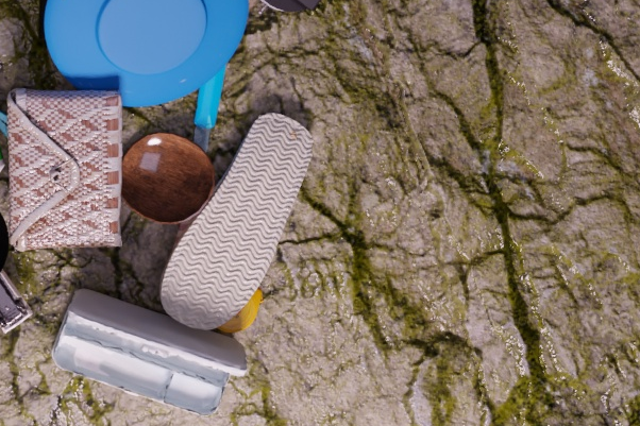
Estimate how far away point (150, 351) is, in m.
1.036
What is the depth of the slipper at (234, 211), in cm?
111.6
